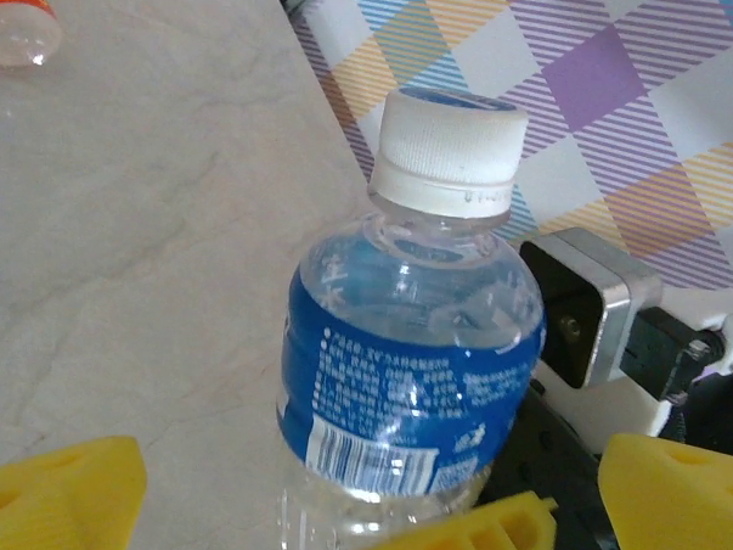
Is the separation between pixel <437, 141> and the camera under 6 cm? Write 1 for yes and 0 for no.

0

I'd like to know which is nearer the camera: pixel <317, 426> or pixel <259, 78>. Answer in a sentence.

Of pixel <317, 426> and pixel <259, 78>, the camera is closer to pixel <317, 426>.

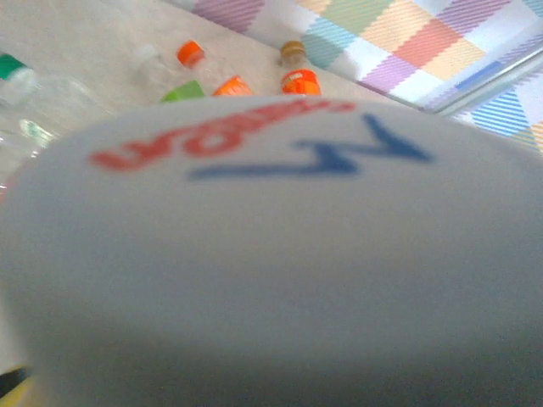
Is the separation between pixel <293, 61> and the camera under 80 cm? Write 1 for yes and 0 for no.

1

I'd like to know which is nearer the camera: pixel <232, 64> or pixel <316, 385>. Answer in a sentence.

Of pixel <232, 64> and pixel <316, 385>, the camera is closer to pixel <316, 385>.

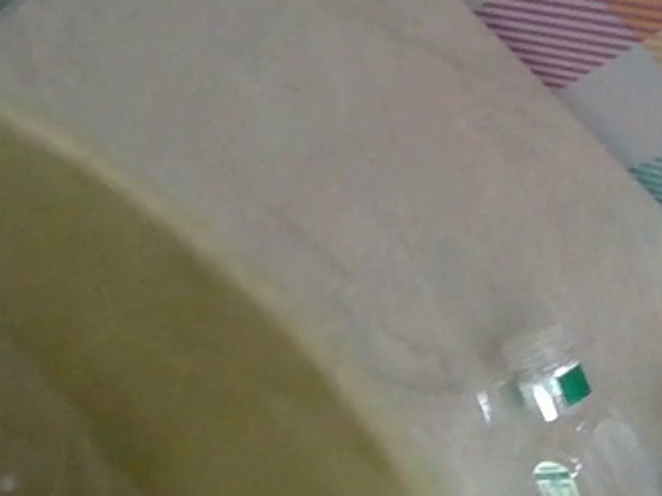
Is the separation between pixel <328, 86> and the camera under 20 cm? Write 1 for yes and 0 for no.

0

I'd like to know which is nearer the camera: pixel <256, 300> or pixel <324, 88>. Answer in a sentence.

Of pixel <256, 300> and pixel <324, 88>, the camera is closer to pixel <256, 300>.

